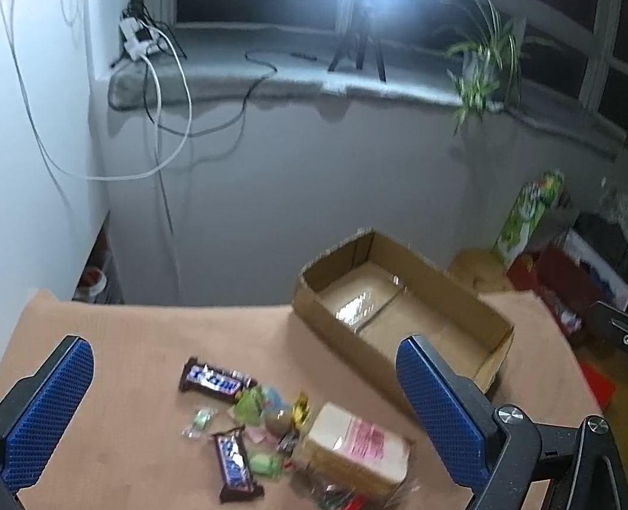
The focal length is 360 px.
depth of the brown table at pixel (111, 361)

That's 35.8 cm.

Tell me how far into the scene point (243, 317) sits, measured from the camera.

Somewhere near 44.7 cm.

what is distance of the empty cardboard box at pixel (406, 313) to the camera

About 49.0 cm from the camera.

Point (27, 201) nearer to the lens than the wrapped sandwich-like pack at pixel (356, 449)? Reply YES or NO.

NO

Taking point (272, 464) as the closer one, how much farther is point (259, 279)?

It's 66.7 cm farther away.

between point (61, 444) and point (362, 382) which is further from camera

Point (362, 382) is deeper.

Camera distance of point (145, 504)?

Approximately 25.3 cm.

